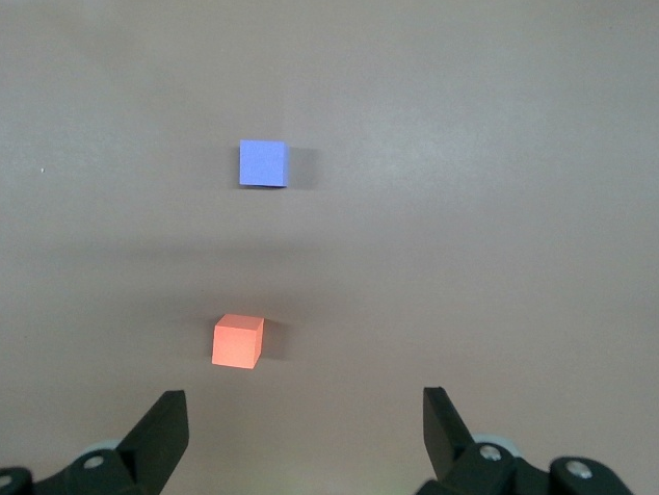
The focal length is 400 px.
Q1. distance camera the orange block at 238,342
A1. 23.0 in

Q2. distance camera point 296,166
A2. 23.8 in

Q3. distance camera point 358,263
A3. 24.6 in

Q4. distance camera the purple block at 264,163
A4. 21.5 in

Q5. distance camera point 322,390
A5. 26.0 in

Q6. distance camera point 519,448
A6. 26.2 in

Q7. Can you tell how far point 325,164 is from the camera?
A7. 23.8 in

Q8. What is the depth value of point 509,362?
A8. 25.3 in

